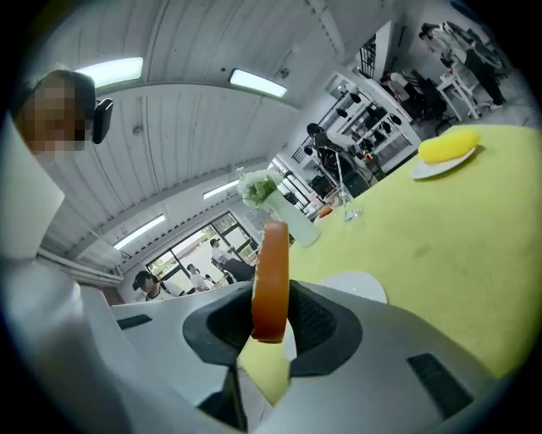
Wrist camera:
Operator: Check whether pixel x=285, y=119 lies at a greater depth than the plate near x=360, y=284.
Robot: Yes
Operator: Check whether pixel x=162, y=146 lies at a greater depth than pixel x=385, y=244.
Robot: Yes
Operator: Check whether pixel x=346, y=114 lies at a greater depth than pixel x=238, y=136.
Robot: No
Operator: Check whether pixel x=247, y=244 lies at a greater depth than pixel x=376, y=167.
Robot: Yes
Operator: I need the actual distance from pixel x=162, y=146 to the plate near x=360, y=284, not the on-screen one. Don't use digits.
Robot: Two hundred forty-four centimetres
